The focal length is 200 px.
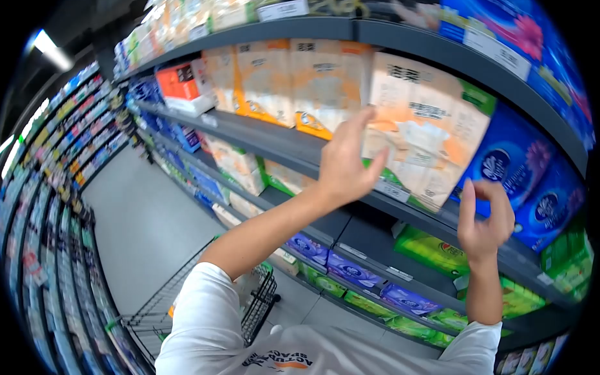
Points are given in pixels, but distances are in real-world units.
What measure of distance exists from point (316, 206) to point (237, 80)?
54.5 centimetres

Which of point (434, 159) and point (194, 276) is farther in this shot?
point (434, 159)

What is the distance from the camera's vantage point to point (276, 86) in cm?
50.9

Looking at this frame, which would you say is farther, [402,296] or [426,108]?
[402,296]

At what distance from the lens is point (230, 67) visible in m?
0.544

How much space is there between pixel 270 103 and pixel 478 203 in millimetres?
573

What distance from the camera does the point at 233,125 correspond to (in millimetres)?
633

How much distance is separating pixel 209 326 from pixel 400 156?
15.70 inches

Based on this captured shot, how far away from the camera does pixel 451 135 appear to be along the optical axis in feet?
0.774

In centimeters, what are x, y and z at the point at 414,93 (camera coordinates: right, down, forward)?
(17.2, -14.2, 23.6)

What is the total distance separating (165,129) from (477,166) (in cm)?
189.8

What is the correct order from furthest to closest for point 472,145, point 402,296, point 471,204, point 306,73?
point 402,296
point 306,73
point 472,145
point 471,204

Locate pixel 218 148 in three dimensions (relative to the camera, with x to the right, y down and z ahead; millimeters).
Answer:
(-341, -167, 770)

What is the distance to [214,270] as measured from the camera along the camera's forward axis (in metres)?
0.250

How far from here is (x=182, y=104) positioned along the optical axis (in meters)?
0.720

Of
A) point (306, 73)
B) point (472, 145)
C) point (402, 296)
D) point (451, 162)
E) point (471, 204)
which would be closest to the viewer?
point (471, 204)

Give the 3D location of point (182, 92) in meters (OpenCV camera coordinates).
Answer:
(-0.488, -0.403, 0.652)

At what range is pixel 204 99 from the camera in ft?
2.275

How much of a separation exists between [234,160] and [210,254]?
555 millimetres

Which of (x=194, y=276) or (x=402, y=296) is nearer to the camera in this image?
(x=194, y=276)

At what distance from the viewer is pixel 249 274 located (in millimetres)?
905

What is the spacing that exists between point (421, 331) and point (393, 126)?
4.299 ft

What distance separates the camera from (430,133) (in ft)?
0.848
